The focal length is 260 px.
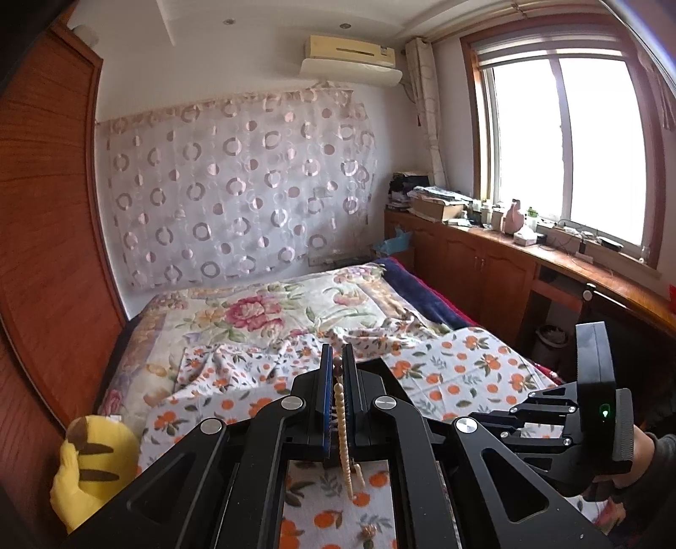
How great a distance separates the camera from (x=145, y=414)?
50.9 cm

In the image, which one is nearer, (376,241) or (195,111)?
(195,111)

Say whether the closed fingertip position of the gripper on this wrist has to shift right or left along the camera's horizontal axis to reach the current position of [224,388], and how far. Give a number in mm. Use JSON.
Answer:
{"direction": "left", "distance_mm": 303}

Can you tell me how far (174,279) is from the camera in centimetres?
185.1

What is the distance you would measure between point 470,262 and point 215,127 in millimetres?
2071

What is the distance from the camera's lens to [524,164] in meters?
1.359

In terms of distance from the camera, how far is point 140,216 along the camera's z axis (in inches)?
61.37

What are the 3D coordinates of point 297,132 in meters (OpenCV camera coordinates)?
(-0.316, -1.229, 1.783)

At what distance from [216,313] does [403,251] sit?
4.731ft

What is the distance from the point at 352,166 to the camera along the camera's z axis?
2035 mm

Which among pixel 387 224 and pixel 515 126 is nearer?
pixel 515 126

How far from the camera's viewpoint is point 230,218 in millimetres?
1873

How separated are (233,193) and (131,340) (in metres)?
1.358

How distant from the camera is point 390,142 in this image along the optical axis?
207.1cm

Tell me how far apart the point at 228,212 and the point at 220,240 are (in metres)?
0.232

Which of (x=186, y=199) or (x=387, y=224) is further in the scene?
(x=387, y=224)

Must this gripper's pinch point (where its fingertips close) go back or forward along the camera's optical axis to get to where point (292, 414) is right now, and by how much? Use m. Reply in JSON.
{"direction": "back", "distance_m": 0.061}

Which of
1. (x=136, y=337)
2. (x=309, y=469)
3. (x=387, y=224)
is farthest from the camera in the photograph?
(x=387, y=224)

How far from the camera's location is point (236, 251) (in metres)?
1.988

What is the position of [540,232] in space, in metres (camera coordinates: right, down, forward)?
(1.304, -0.356, 1.270)

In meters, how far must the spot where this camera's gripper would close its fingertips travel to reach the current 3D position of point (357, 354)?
0.745

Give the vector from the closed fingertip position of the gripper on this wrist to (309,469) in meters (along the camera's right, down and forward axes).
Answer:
(-0.035, 0.192, 0.134)

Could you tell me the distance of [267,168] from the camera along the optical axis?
1.823 metres

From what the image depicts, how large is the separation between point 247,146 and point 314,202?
2.384 ft

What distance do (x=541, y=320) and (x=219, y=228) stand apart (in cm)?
241.9

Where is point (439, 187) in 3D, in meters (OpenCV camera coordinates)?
(0.864, -0.850, 1.976)

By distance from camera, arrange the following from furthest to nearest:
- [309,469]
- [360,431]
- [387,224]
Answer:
[387,224], [309,469], [360,431]
